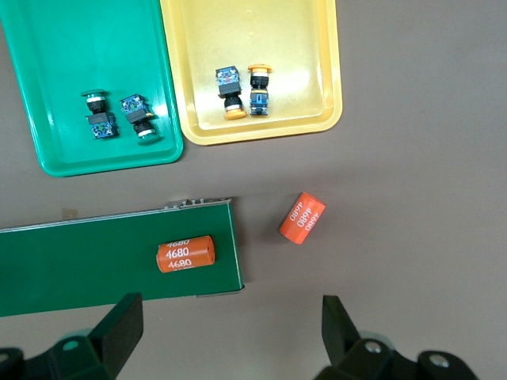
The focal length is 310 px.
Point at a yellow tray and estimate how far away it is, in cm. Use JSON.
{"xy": [305, 71], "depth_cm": 50.8}
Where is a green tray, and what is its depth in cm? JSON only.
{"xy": [47, 95], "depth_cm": 52.3}
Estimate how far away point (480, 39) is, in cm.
49.4
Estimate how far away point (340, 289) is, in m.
0.582
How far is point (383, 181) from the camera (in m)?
0.541
